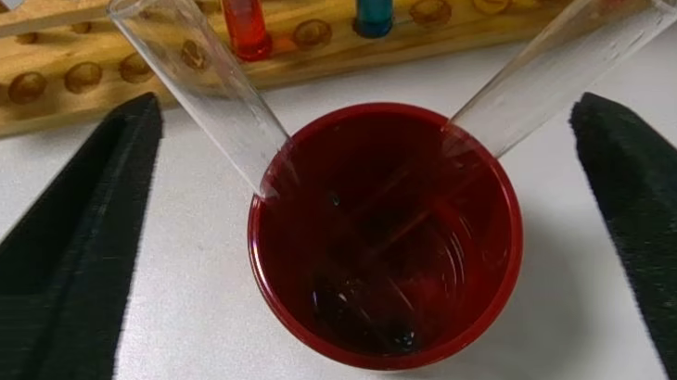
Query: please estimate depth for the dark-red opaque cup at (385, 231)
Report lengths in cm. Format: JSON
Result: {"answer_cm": 25.1}
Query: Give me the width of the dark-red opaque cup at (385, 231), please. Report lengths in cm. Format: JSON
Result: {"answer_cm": 8.1}
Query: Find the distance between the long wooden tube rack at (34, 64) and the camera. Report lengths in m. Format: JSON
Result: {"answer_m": 0.311}
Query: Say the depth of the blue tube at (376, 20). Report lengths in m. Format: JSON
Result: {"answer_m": 0.291}
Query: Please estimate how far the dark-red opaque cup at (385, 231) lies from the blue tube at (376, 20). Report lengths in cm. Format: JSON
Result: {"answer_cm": 10.4}
